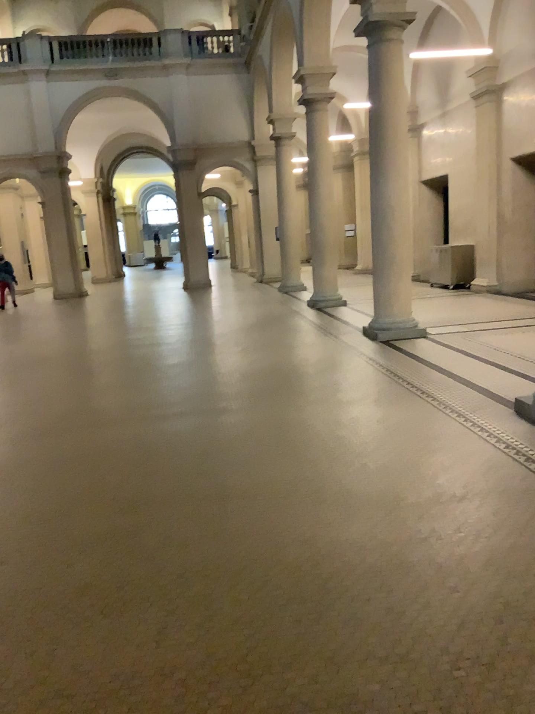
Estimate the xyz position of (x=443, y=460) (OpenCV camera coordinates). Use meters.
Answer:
(1.17, 0.74, 3.94)

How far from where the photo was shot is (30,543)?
10.5 feet

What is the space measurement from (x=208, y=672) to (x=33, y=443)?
3.17 meters

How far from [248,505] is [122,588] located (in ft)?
3.19

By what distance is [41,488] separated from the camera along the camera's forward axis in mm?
3947

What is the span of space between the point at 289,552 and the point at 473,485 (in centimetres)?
128

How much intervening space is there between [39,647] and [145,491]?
1483 mm

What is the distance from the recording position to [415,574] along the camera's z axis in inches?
106

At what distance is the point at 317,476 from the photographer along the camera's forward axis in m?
3.84

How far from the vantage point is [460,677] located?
6.79 feet

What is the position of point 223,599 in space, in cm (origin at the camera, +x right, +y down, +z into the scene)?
(-19, 110, 260)

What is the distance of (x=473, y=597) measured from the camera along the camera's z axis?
2512mm

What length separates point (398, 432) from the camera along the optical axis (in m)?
4.52

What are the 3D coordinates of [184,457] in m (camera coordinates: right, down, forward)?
(-0.60, 0.79, 4.34)

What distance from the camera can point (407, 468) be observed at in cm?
386

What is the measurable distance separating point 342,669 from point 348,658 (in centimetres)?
6

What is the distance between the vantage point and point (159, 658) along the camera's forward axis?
7.43 feet
